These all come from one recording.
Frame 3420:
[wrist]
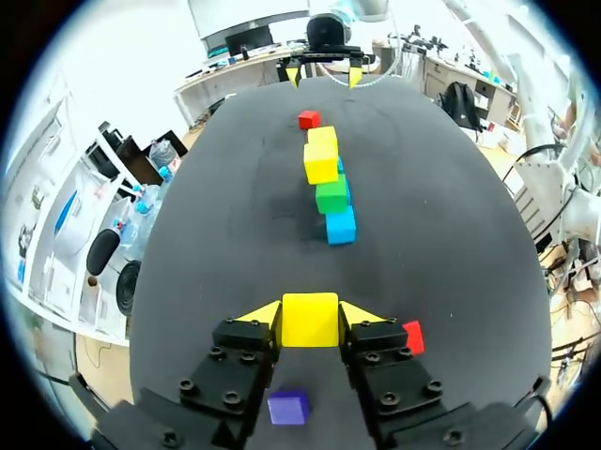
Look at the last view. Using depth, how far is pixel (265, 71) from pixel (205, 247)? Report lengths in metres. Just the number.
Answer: 3.151
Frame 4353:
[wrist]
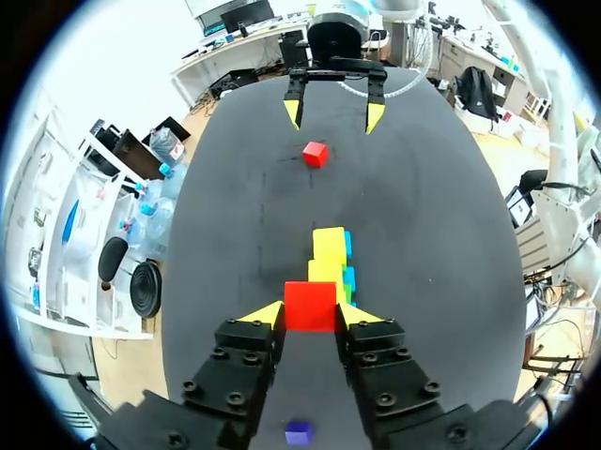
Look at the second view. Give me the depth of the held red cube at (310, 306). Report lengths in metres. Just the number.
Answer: 0.111
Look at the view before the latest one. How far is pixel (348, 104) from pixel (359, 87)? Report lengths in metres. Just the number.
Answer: 0.156
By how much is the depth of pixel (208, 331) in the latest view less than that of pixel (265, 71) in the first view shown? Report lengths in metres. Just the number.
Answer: 1.966
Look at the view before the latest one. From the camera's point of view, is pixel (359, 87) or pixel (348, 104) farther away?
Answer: pixel (359, 87)
